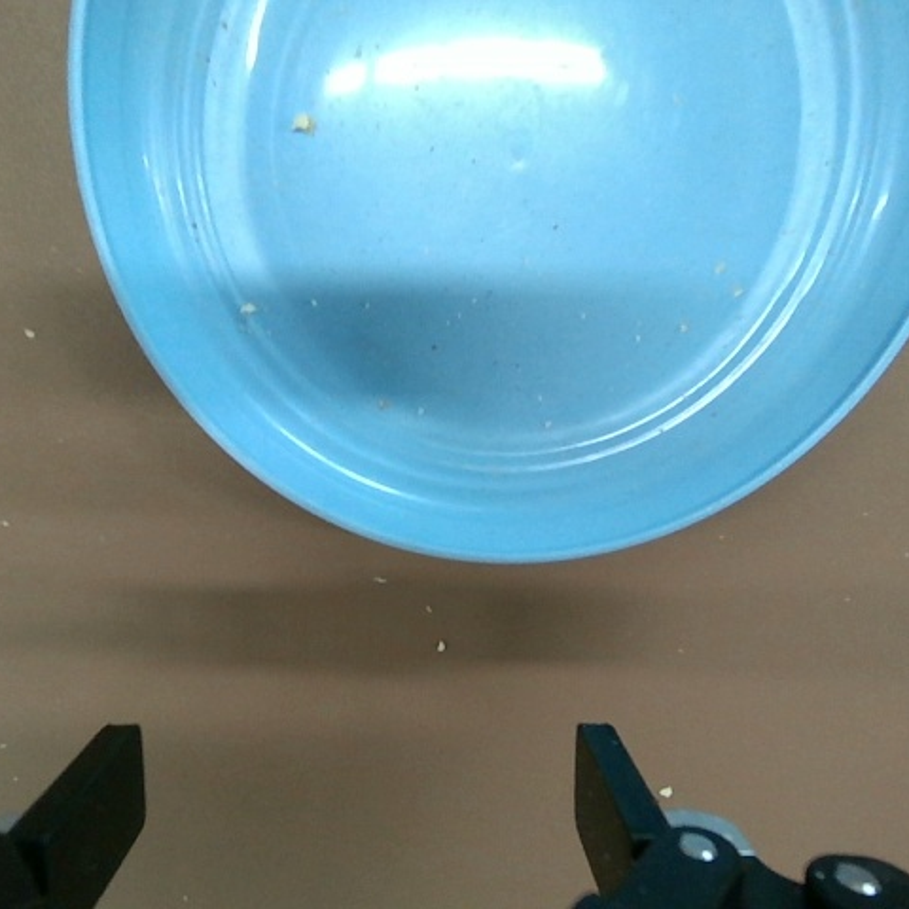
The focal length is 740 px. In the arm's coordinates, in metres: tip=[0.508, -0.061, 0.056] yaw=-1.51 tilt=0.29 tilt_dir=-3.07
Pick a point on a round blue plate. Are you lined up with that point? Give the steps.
Round blue plate: at (512, 279)
Where the gripper would land: (373, 587)
Gap right in the image ≈ 0.039 m
Gap up in the image ≈ 0.093 m
Image right, in the arm's axes = (cos(yaw), sin(yaw)) = (cos(-1.51), sin(-1.51)) = (0.061, -0.998)
Image up, in the arm's axes = (-sin(yaw), cos(yaw)) = (0.998, 0.061)
Move = gap right · image right + gap up · image up = 0.039 · (0.061, -0.998) + 0.093 · (0.998, 0.061) = (0.095, -0.033) m
Target = tip + move = (0.508, -0.061) + (0.095, -0.033) = (0.603, -0.094) m
Distance to move = √(0.095² + (-0.033)²) = 0.101 m
Lined up (within 0.02 m)? 0.101 ≥ 0.02, so no
